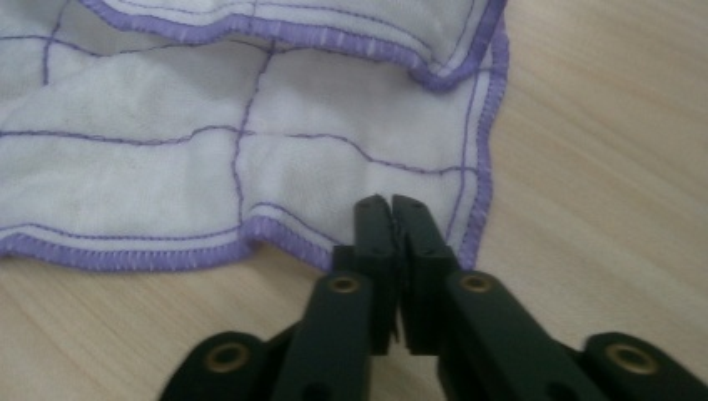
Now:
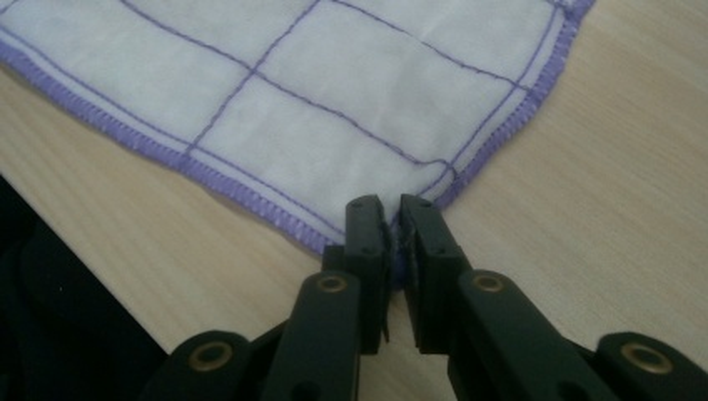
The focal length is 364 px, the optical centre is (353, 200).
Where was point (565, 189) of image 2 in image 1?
hidden
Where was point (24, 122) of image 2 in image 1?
out of view
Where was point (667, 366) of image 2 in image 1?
on the gripper
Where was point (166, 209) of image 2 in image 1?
out of view
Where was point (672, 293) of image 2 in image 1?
out of view
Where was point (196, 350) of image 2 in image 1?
on the gripper
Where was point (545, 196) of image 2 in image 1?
hidden
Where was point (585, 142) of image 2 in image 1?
hidden
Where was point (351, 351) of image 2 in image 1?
on the gripper
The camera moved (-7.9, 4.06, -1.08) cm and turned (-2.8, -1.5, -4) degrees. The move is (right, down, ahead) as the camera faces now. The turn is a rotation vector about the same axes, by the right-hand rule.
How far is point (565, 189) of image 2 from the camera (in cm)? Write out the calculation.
Match in image 1: hidden, so can't triangulate
Depth ~ 12.3 cm
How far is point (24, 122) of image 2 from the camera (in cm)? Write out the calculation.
Match in image 1: out of view, so can't triangulate
Depth ~ 13.1 cm
